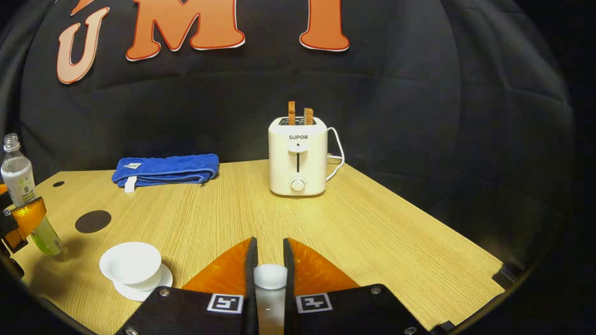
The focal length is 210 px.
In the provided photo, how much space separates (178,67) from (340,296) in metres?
0.668

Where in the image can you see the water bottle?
(23, 196)

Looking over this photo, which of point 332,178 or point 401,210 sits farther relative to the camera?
point 332,178

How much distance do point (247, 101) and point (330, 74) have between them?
11.22 inches

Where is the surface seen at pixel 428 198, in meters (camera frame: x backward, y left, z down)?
(-0.708, -0.533, 0.153)

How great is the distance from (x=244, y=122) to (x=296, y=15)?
43.3cm

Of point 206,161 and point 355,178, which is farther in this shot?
point 206,161

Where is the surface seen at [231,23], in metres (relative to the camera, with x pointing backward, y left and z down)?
(-0.435, 0.174, -0.472)

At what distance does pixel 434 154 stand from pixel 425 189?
0.161m

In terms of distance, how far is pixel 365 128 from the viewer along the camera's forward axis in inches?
28.50

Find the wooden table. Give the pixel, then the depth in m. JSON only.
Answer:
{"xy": [355, 215], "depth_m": 0.378}

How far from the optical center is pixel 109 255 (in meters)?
0.145

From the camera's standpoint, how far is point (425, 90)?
58.0 centimetres

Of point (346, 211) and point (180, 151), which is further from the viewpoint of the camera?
point (180, 151)

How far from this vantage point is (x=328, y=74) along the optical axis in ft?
1.951

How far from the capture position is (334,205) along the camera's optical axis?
16.60 inches

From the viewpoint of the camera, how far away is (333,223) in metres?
0.356

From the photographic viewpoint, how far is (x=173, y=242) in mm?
275

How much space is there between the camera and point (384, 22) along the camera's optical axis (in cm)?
51.6
